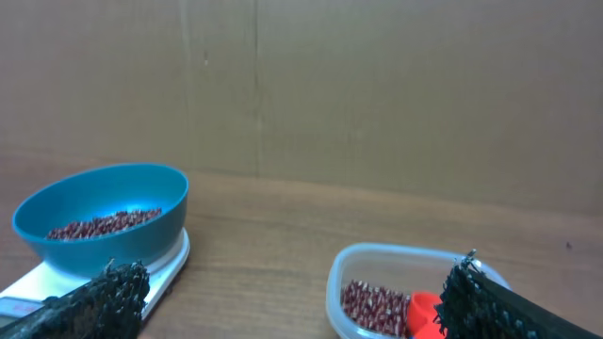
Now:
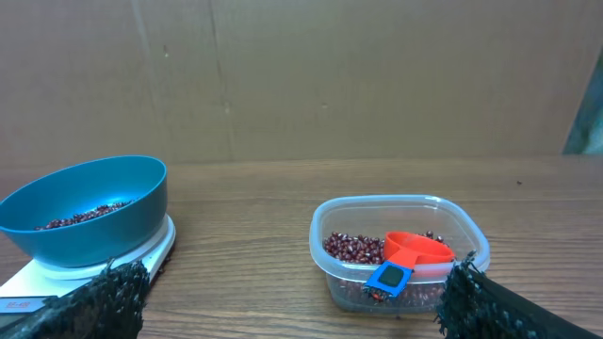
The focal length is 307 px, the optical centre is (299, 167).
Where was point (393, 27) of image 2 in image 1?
[444, 59]
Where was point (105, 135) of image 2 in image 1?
[138, 133]
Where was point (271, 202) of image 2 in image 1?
[291, 229]
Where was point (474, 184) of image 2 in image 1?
[514, 239]
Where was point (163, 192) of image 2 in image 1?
[182, 209]
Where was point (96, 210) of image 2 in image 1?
[115, 215]
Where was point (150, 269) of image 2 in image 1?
[157, 290]
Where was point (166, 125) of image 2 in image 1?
[196, 131]
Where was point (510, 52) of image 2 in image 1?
[574, 98]
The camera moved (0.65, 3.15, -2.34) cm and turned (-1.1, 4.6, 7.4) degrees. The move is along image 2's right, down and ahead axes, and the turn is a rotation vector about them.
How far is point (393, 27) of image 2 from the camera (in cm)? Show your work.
In image 1: (444, 59)
Lens distortion: small
With the camera's turn undone = (444, 59) rotated by (1.1, -4.6, -7.4) degrees = (401, 40)
Disparity in y = 40 - 27 = 13 px
Pixels from centre = 40 - 167 = -127 px
Depth = (focal length · move down - pixels from centre · move ahead) / disparity = (307 · 3.15 - (-127) · (-2.34)) / 13 = (967.05 - 297.18) / 13 = 669.87 / 13 = 51.5 cm
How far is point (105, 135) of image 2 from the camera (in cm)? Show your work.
In image 1: (138, 133)
Lens distortion: small
With the camera's turn undone = (138, 133) rotated by (1.1, -4.6, -7.4) degrees = (101, 149)
Disparity in y = 149 - 135 = 14 px
Pixels from centre = 149 - 167 = -18 px
Depth = (focal length · move down - pixels from centre · move ahead) / disparity = (307 · 3.15 - (-18) · (-2.34)) / 14 = (967.05 - 42.12) / 14 = 924.93 / 14 = 66.1 cm
